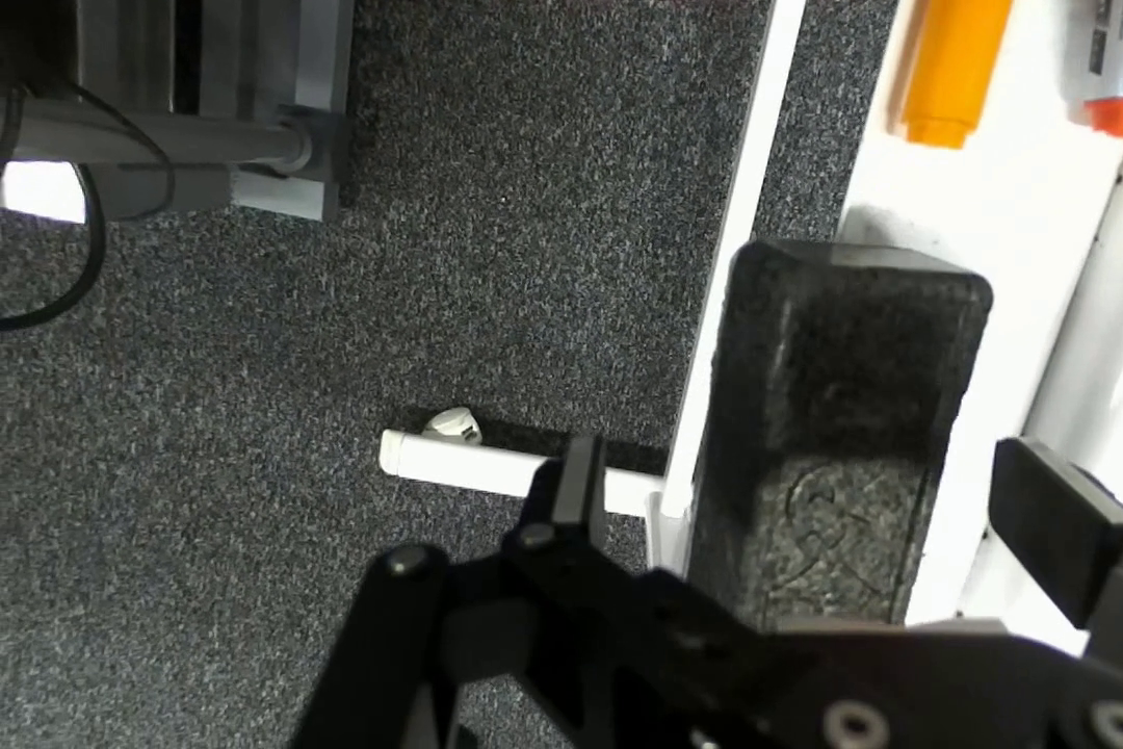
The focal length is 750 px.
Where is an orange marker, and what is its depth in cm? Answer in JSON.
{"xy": [951, 74], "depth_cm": 16.7}
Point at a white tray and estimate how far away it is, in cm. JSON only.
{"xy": [916, 207], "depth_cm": 18.5}
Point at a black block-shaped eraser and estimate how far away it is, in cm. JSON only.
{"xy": [832, 416], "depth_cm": 16.1}
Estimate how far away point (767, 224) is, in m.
0.868
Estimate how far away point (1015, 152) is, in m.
0.183
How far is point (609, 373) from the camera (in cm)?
93.3
